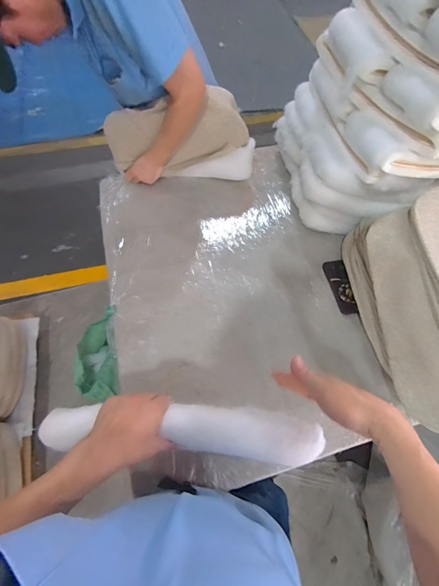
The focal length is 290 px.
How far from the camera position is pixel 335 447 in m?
0.637

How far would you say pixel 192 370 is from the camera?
69.8 cm

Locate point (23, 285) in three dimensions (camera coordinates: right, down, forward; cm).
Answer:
(-116.6, -4.6, 171.4)

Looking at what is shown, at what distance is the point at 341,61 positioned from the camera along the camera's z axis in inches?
25.99

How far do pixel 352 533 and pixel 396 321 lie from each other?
3.299ft

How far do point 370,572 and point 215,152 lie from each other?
5.118 ft

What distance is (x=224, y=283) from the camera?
804 mm

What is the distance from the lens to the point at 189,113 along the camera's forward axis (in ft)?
2.636

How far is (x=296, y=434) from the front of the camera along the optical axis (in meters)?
0.443

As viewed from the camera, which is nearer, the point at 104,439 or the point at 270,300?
the point at 104,439

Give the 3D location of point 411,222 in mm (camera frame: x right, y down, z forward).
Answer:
(403, -147, 605)

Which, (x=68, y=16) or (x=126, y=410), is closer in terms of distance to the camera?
(x=126, y=410)

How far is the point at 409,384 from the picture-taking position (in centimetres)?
58.0

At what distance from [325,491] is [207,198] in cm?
124.7

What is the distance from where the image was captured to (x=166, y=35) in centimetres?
61.4

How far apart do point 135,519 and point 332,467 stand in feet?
3.990

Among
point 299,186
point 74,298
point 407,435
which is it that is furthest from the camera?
point 74,298

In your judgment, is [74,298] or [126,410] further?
[74,298]

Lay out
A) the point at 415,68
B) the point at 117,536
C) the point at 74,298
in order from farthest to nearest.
the point at 74,298
the point at 415,68
the point at 117,536

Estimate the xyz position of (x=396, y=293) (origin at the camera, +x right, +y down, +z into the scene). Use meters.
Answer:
(0.376, 0.001, 0.612)

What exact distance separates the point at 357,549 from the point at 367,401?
3.781 feet

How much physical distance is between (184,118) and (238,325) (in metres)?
0.603

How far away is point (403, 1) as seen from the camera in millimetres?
550
